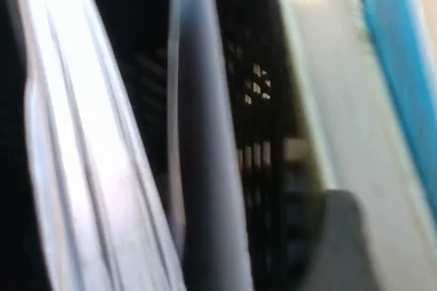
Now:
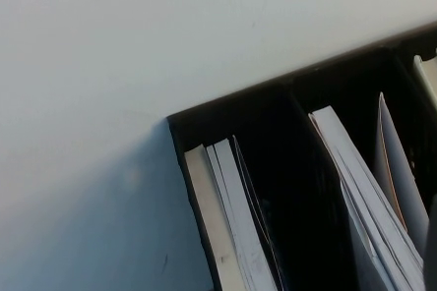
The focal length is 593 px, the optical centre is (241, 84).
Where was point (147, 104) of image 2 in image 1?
out of view
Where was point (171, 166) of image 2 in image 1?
out of view
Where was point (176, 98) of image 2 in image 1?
out of view
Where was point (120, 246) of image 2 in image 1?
out of view
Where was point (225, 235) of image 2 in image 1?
out of view
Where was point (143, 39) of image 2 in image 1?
out of view
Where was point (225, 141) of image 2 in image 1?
out of view
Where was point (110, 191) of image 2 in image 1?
out of view
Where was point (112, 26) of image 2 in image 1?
out of view
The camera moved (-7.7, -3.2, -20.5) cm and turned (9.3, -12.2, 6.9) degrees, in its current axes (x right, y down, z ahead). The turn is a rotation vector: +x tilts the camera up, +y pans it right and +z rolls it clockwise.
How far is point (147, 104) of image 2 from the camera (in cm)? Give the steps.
Match in image 1: out of view, so can't triangulate
Depth by eye ≈ 36.4 cm
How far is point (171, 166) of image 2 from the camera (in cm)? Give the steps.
Match in image 1: out of view, so can't triangulate
Depth by eye ≈ 41.6 cm
